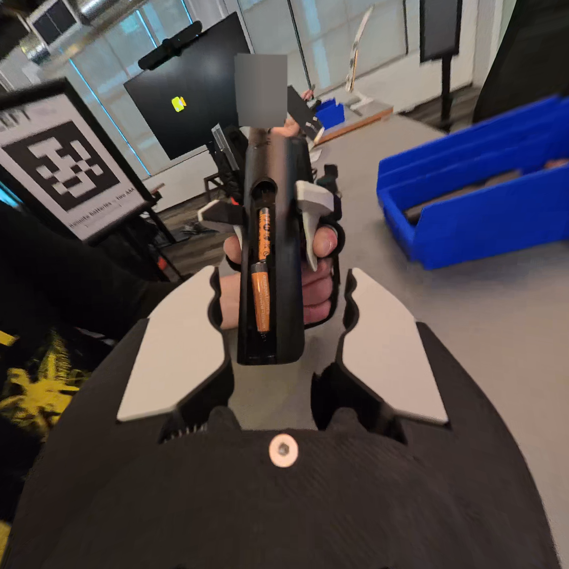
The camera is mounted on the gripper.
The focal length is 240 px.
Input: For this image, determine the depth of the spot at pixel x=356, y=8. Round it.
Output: 349 cm
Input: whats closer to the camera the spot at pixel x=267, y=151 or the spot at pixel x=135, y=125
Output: the spot at pixel x=267, y=151
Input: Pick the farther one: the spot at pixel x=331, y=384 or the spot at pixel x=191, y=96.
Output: the spot at pixel x=191, y=96
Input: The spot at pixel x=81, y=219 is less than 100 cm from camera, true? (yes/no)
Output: yes
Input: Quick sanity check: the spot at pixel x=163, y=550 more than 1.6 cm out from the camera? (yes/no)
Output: yes
